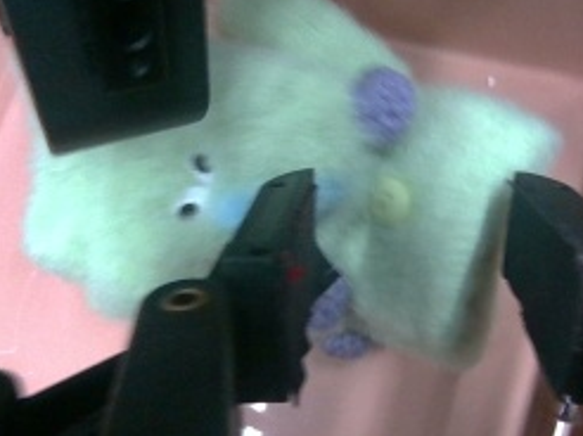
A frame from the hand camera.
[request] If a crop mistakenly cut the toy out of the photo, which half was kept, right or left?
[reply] left
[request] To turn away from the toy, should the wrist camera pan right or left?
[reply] left
